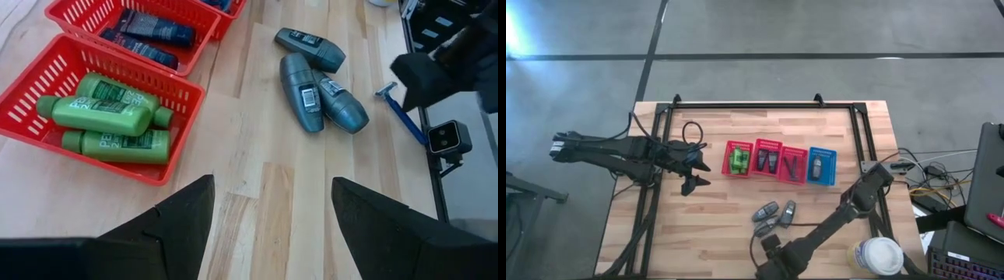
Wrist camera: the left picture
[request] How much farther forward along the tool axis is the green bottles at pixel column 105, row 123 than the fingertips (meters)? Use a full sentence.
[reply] Along where the gripper points, the separation between its tips and the green bottles at pixel column 105, row 123 is 0.132 meters.
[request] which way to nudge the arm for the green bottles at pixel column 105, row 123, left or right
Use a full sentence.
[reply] Aligning the TCP with the green bottles at pixel column 105, row 123 requires a shift to the left.
